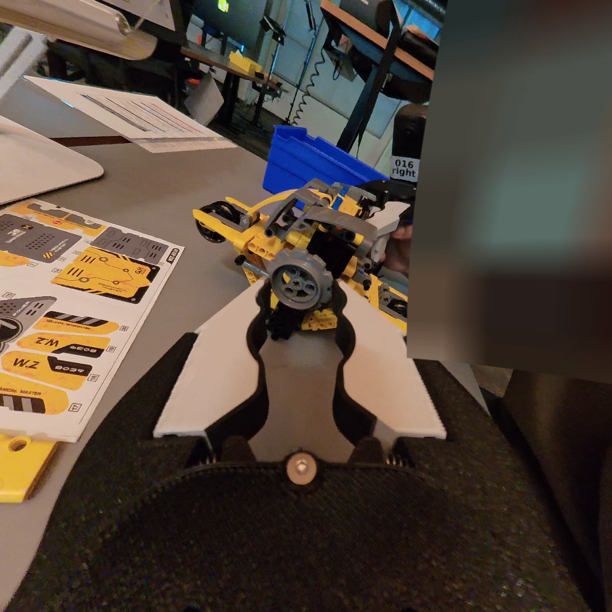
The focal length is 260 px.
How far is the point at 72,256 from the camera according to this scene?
0.663 feet

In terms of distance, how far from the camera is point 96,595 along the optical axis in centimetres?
3.8

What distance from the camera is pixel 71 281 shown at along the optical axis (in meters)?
0.187

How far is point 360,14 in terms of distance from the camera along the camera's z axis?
48.10 inches

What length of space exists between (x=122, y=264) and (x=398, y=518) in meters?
0.254

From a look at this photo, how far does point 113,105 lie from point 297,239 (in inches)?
21.12

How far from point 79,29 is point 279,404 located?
0.307 meters

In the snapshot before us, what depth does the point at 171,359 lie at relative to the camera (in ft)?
0.270

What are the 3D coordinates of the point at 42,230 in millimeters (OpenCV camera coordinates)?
(-212, -61, 207)

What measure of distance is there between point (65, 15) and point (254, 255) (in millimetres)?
196

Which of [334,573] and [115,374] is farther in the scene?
[115,374]

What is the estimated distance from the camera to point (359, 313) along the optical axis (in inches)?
4.13

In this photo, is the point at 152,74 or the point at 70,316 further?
the point at 152,74

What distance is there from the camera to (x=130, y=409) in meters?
0.067

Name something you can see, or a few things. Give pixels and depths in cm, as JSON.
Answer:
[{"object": "blue bin", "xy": [308, 159], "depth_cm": 43.6}, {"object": "grey toothed wheel", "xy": [299, 287], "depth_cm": 14.5}, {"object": "grey table", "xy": [185, 198], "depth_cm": 34.1}, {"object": "yellow plate", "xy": [19, 467], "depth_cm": 10.9}, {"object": "paper sheet", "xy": [139, 116], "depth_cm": 47.4}, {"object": "sticker sheet", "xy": [66, 298], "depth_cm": 17.7}]

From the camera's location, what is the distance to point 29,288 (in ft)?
0.559

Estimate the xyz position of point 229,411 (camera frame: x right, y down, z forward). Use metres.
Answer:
(-0.020, 0.027, 0.067)

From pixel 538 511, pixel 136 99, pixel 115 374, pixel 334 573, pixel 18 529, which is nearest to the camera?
pixel 334 573
